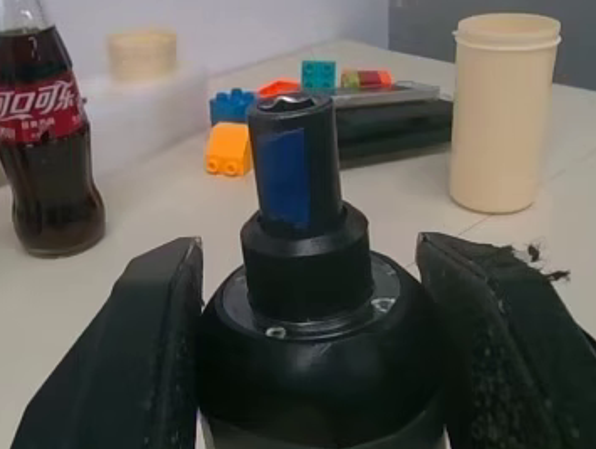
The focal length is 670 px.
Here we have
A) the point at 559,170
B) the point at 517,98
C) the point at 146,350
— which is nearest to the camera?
the point at 146,350

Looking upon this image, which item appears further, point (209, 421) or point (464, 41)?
point (464, 41)

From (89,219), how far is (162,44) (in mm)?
182

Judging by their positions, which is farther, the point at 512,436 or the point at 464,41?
the point at 464,41

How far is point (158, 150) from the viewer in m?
0.557

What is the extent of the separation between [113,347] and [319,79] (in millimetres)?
560

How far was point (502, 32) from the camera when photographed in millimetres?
392

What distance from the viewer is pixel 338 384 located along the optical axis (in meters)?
0.077

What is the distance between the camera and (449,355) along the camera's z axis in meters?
0.086

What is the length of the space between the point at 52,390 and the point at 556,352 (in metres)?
0.050

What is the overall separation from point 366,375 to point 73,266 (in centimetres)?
36.0

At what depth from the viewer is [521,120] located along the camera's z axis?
40.7 cm

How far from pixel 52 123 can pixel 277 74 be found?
404 millimetres

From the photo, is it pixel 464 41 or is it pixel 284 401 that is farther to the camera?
pixel 464 41

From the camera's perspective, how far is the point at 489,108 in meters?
0.405

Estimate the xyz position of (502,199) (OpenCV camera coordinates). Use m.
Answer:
(0.130, -0.016, 0.433)

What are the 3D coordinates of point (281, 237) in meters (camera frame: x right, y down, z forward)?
(-0.002, 0.002, 0.082)

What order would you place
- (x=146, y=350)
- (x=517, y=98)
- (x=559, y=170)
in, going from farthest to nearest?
(x=559, y=170) > (x=517, y=98) > (x=146, y=350)

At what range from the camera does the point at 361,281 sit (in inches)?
3.27

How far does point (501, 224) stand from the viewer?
430mm

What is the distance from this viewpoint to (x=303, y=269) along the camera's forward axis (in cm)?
8.0

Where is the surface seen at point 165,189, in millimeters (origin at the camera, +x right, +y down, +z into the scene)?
(-100, -26, 496)

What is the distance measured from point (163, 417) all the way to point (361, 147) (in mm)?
444
